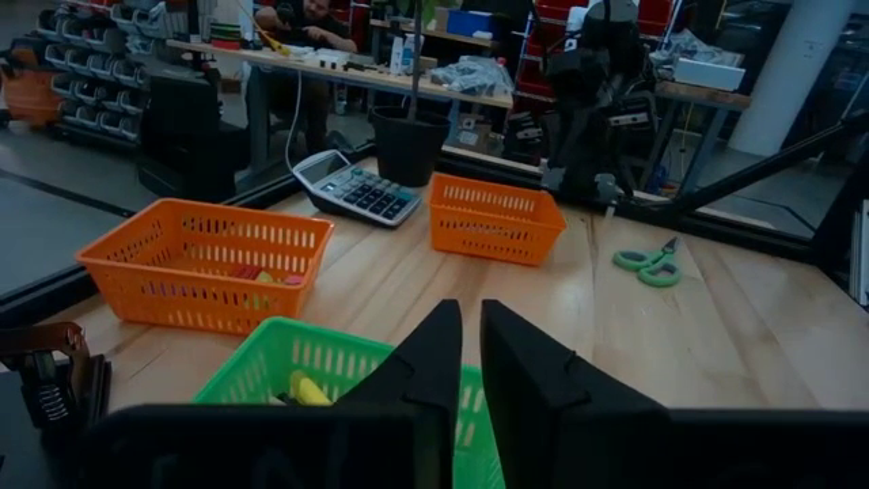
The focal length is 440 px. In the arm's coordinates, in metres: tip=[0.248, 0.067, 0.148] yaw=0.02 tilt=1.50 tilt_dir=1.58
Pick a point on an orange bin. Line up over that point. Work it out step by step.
Orange bin: pixel (170, 253)
Where the gripper would land: below the picture
Error right in the picture ≈ -0.224 m
Error up in the picture ≈ 0.251 m
Picture right, in the arm's axes = (cos(yaw), sin(yaw)) = (cos(0.02), sin(0.02)) = (1.000, 0.020)
Picture up, in the arm's axes = (-sin(yaw), cos(yaw)) = (-0.020, 1.000)
Move = error right × picture right + error up × picture up = -0.224 × (1.000, 0.020) + 0.251 × (-0.020, 1.000) = (-0.229, 0.247) m
Target = tip + move = (0.248, 0.067) + (-0.229, 0.247) = (0.019, 0.314) m
Distance to move = √((-0.229)² + 0.247²) = 0.337 m
Lined up already (within 0.02 m)? 0.337 ≥ 0.02, so no
